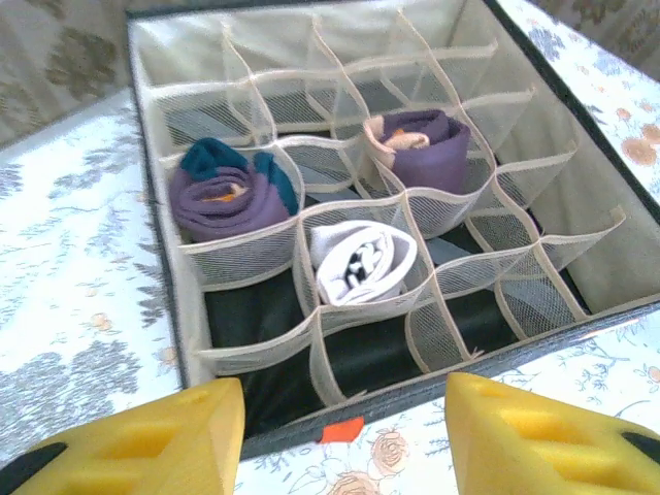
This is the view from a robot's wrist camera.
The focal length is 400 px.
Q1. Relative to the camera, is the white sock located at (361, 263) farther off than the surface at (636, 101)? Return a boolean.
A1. false

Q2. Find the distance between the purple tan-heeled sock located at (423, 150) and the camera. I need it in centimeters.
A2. 28.0

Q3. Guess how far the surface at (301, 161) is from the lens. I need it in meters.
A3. 0.303

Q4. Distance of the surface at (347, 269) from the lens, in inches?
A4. 9.7

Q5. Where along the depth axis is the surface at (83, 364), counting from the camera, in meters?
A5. 0.280

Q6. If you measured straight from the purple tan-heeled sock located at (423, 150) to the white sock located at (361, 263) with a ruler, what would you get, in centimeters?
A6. 9.5

